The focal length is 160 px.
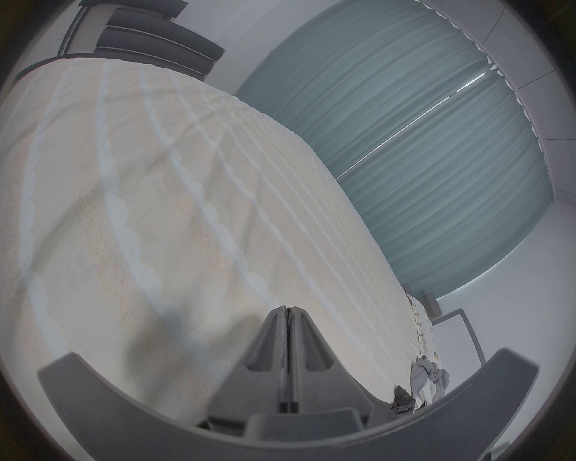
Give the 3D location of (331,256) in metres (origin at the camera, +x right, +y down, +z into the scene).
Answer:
(0.088, 0.051, 0.307)

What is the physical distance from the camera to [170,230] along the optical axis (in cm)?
10.9

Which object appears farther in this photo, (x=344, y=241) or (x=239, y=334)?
(x=344, y=241)

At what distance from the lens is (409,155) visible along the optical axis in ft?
3.321

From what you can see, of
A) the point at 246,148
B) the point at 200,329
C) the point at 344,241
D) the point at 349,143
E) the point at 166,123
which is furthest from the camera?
the point at 349,143

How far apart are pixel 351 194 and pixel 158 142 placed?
4.672ft

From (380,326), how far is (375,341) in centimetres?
7.9

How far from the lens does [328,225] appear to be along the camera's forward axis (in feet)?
1.271

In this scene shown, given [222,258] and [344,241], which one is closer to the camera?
[222,258]

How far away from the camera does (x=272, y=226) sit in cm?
21.5

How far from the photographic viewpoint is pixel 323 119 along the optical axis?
1.218 meters

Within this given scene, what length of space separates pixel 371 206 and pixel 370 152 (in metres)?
0.472

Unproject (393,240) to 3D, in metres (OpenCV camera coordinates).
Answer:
(0.999, 0.094, 1.297)

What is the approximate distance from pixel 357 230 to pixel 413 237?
3.301 ft

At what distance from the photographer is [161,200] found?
11.2cm

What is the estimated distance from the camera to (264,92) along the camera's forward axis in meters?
1.347

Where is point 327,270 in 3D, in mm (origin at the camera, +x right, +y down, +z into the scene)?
(72, 71, 268)

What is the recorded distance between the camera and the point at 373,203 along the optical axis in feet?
4.171

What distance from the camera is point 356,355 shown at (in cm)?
19.7

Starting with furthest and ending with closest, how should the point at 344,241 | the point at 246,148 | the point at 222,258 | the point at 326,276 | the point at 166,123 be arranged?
1. the point at 344,241
2. the point at 246,148
3. the point at 326,276
4. the point at 166,123
5. the point at 222,258

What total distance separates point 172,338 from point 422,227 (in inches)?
66.26

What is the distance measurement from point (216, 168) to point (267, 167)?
5.54 inches

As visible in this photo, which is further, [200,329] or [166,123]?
[166,123]
